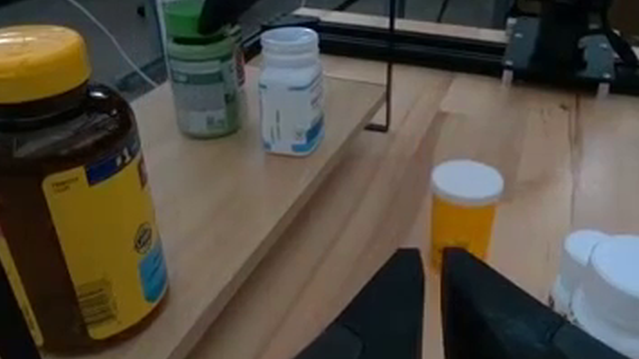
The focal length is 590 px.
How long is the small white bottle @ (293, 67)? 8.9 cm.
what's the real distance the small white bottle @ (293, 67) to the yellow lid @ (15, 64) 20.4 cm.
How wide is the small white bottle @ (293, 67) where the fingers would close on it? 4.4 cm.
